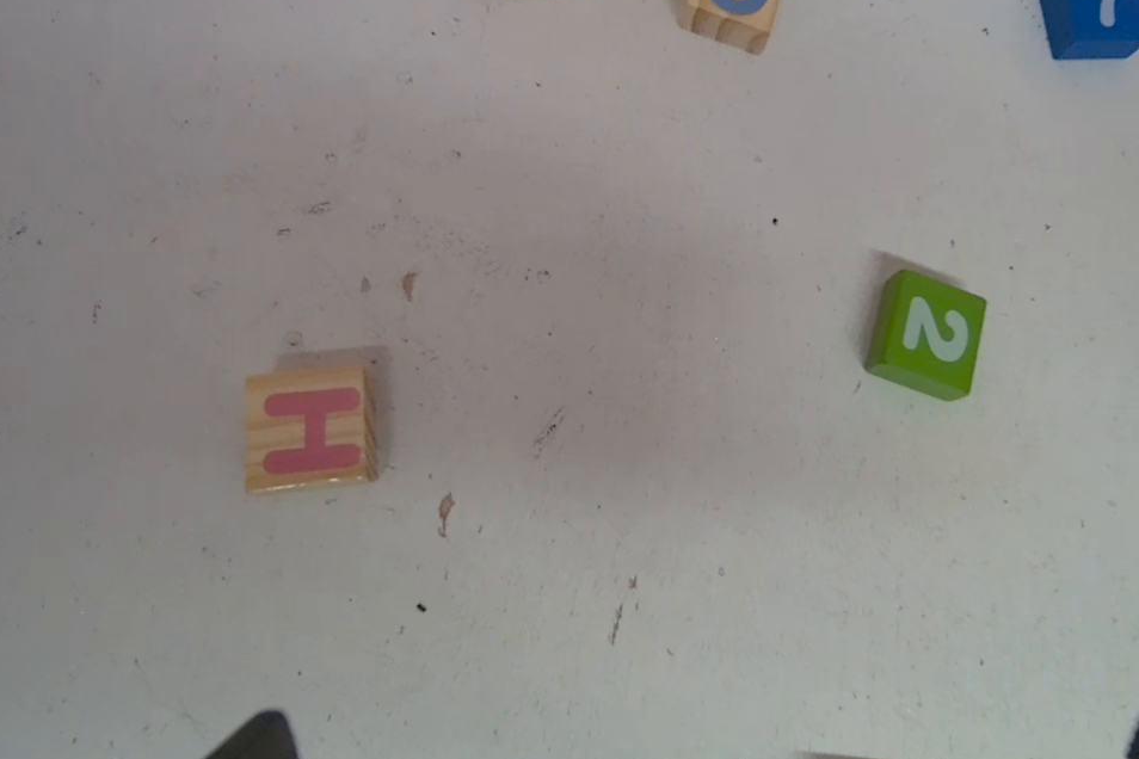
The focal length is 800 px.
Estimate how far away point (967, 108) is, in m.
0.283
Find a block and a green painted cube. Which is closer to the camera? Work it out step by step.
Block: at (311, 445), depth: about 21.1 cm
Green painted cube: at (931, 315), depth: about 24.5 cm
Depths: 21.1 < 24.5
Answer: block
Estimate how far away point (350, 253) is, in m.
0.239
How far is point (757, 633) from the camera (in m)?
0.231
